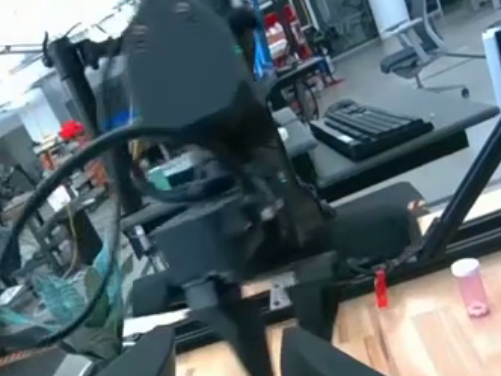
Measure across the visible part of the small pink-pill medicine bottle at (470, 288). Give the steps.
Physical size ≈ 6.5 cm
Opposite edges: (463, 258), (477, 315)
Apparent size = √((477 - 463)² + (315 - 258)²) = 59 px
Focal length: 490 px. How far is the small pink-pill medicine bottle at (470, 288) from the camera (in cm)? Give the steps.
Distance = focal length × physical size / apparent size = 490 × 6.5 / 59 = 54.0 cm
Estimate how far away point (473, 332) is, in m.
0.505
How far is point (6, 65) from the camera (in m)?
4.804
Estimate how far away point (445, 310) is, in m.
0.556
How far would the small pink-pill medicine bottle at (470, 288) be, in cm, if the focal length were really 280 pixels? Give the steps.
Distance = focal length × physical size / apparent size = 280 × 6.5 / 59 = 30.8 cm
